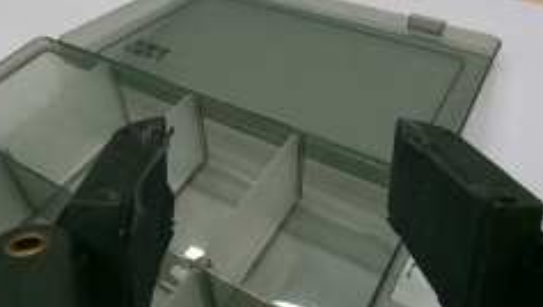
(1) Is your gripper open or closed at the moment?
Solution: My gripper is open.
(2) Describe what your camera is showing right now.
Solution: Two black gripper fingers are above an open, see-through grey plastic case with divided compartments, resting on a pale surface.
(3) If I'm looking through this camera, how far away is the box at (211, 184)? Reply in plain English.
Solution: The box at (211, 184) is at a depth of 0.224 m.
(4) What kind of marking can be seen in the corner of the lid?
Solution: Small dark lettering
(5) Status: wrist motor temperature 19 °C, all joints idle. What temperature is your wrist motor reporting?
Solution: My wrist motor is reporting 19 °C.
